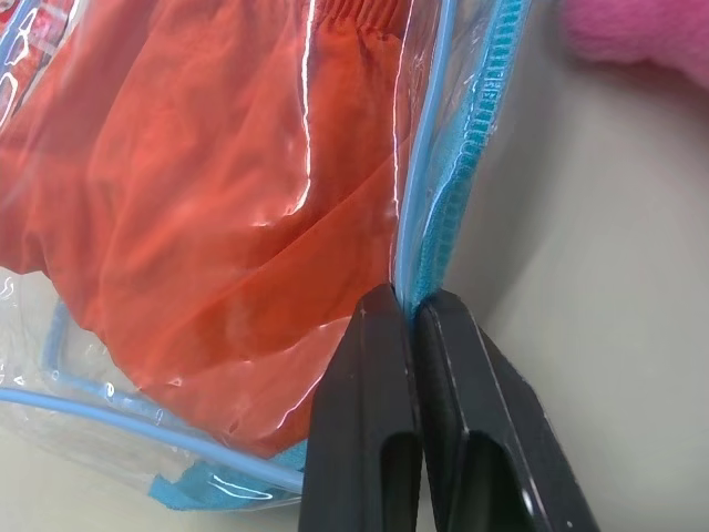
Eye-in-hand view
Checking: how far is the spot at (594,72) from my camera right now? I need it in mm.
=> 119mm
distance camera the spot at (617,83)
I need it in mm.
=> 116mm
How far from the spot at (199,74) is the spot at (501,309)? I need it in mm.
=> 113mm
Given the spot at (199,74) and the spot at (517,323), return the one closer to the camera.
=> the spot at (517,323)
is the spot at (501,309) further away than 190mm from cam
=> no
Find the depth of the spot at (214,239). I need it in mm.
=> 119mm
